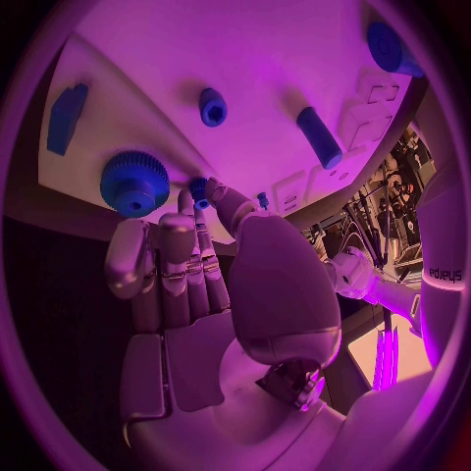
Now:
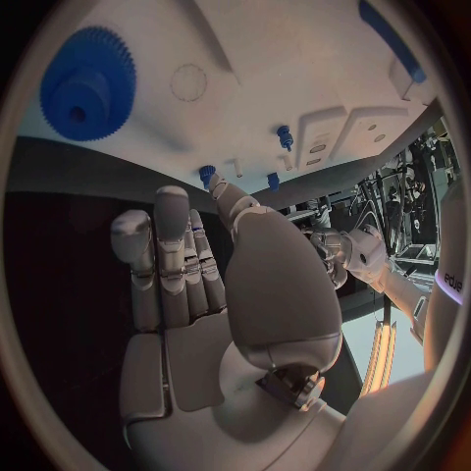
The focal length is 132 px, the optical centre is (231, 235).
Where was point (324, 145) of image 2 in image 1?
[295, 196]
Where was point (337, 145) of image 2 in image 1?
[307, 192]
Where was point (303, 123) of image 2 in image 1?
[275, 188]
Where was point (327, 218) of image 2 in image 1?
[321, 243]
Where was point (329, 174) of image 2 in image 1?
[309, 210]
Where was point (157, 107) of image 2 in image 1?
[177, 196]
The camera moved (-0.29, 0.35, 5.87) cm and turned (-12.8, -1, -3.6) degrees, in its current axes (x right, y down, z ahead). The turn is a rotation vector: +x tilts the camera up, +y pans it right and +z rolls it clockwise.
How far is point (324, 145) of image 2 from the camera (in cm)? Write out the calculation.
In image 1: (295, 196)
Lens distortion: too large to triangulate
Estimated depth ~ 13.7 cm
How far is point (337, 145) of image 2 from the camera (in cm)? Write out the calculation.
In image 1: (307, 192)
Lens distortion: too large to triangulate
Estimated depth ~ 14.0 cm
